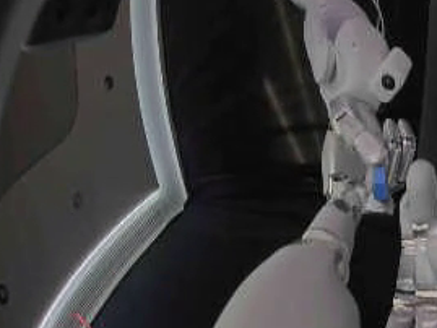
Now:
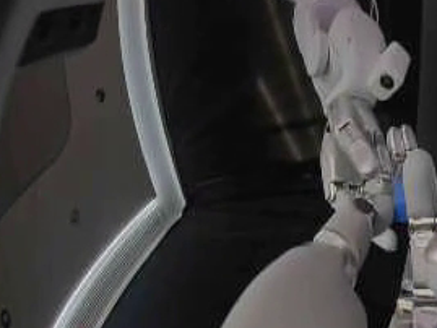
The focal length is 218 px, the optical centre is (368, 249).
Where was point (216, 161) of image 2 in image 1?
[220, 158]
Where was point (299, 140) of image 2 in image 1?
[303, 143]
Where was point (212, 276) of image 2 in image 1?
[210, 272]
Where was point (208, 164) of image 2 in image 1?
[212, 161]
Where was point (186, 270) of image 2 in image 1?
[184, 263]
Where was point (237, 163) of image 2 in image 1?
[241, 161]
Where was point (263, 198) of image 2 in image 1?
[265, 199]
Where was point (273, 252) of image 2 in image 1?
[273, 252]
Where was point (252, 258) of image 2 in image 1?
[251, 257]
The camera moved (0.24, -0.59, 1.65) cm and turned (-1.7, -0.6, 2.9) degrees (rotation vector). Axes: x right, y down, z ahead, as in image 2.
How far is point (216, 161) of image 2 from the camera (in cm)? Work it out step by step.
Match in image 1: (220, 158)
Lens distortion: too large to triangulate
Estimated depth ≈ 125.0 cm
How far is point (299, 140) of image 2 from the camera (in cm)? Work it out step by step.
Match in image 1: (303, 143)
Lens distortion: too large to triangulate
Estimated depth ≈ 119.2 cm
